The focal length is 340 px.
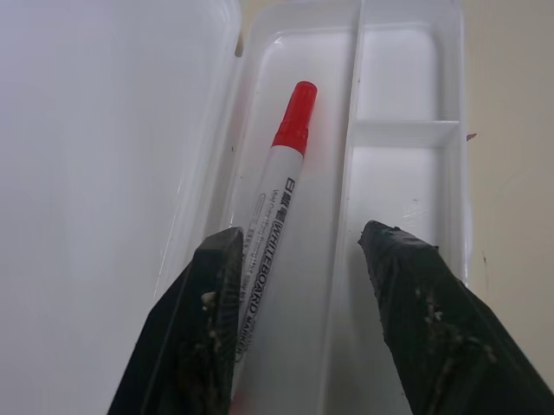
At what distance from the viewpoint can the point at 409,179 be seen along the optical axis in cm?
12.5

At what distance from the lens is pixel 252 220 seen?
124mm

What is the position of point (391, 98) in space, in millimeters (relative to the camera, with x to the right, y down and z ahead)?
(46, -44, 136)

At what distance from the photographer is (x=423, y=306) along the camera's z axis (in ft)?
0.219

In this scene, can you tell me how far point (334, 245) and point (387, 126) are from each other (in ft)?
0.162

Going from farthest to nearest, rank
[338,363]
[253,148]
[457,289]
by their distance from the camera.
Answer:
[253,148] > [338,363] > [457,289]

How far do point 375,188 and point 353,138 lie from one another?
0.022 m

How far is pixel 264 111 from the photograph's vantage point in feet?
0.478

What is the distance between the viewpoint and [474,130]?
125 mm

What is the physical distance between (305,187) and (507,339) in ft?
0.274

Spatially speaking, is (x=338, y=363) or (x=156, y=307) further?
(x=338, y=363)

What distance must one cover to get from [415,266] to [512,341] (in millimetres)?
21

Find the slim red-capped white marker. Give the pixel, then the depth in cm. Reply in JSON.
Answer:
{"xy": [275, 194], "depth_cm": 12.5}

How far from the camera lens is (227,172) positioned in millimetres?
134

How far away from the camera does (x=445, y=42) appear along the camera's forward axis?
0.138m

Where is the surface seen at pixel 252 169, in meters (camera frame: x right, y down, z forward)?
(-0.010, -0.016, 0.137)

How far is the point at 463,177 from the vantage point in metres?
0.117

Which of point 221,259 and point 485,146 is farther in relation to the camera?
point 485,146
